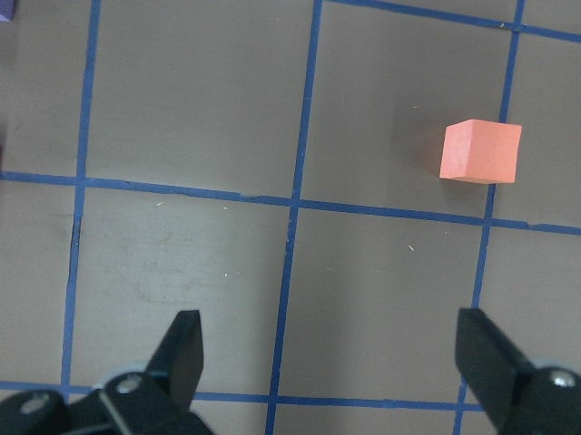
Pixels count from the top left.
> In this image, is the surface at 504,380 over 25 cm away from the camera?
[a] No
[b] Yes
[a] No
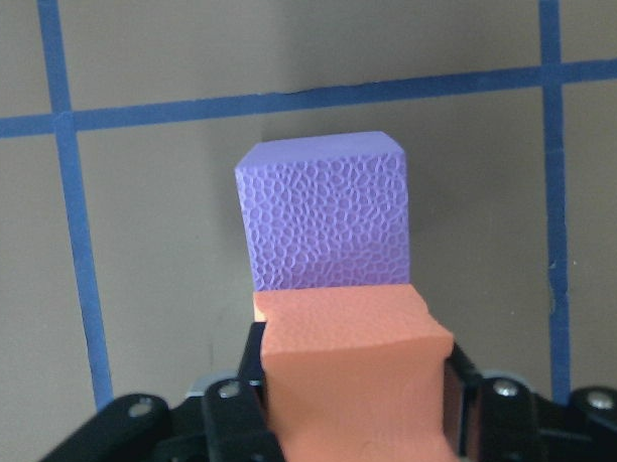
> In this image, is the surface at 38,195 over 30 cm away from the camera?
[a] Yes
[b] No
[b] No
